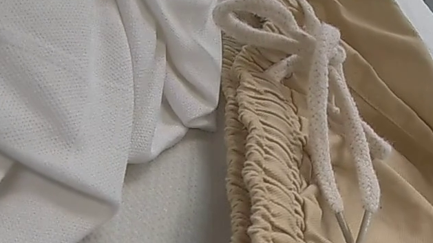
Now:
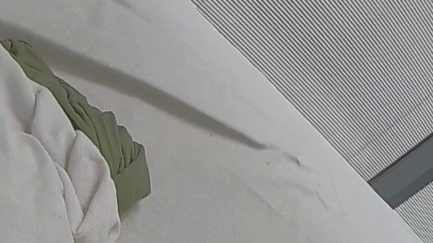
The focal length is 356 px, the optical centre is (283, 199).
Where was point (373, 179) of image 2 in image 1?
[416, 7]
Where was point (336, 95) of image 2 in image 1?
out of view
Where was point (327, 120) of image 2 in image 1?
out of view
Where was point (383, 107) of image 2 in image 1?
out of view
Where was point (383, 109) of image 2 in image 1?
out of view
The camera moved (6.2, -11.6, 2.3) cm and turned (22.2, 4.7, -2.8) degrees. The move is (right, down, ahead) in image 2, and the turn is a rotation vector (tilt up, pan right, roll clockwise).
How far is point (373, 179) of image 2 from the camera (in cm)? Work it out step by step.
Same point in image 1: (416, 7)
Lens distortion: too large to triangulate
Depth by eye ~ 150.0 cm
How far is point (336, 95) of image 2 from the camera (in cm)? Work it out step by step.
Same point in image 1: out of view, so can't triangulate
Depth by eye ~ 123.3 cm
